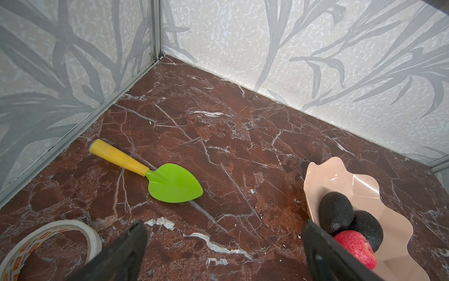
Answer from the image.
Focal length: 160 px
> Looking at the gripper, is the fruit bowl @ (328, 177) off to its left or its right?
right
> How far to the side of the end effector does the toy shovel lie in centimetres?
left 9
> distance left right from fingers to the red apple in centimetres?
right 23
> What's the remaining forward stroke to the fruit bowl in centimetres? Leave out the unit.
25
> Tell me the up/down offset of the red apple relative to the end effector's line of sight in the wrist image. Measure in centimetres.
down 18
